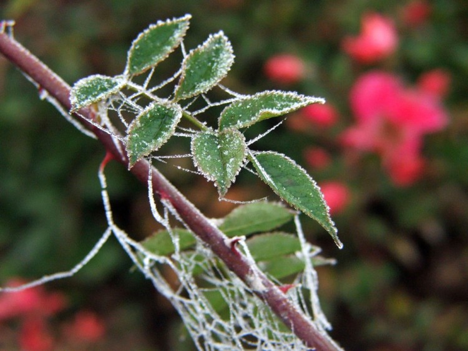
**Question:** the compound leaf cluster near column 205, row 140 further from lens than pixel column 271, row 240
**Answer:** No

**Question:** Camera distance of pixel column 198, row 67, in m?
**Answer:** 0.217 m

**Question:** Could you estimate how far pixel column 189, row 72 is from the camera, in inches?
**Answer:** 8.5 in

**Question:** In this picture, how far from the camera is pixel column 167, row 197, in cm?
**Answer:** 21.2 cm

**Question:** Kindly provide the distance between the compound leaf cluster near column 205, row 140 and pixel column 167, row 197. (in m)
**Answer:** 0.018 m

